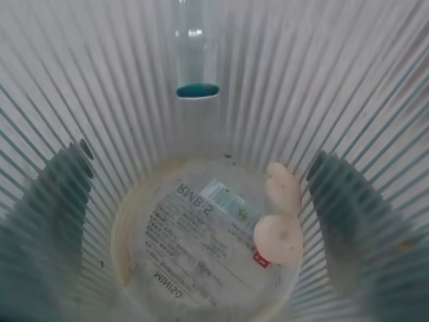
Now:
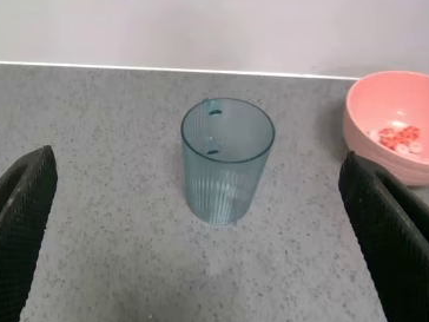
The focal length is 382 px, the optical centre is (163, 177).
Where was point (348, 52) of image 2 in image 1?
out of view
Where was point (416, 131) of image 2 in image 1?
out of view
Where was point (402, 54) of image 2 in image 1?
out of view
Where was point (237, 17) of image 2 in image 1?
out of view
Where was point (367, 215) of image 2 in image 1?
on the gripper
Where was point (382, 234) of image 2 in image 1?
on the gripper
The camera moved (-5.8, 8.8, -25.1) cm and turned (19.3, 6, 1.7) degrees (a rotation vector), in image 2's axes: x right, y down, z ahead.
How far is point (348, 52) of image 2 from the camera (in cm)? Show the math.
Match in image 1: out of view, so can't triangulate
Estimated depth ~ 53.1 cm
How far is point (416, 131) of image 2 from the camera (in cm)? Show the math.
Match in image 1: out of view, so can't triangulate
Estimated depth ~ 45.5 cm
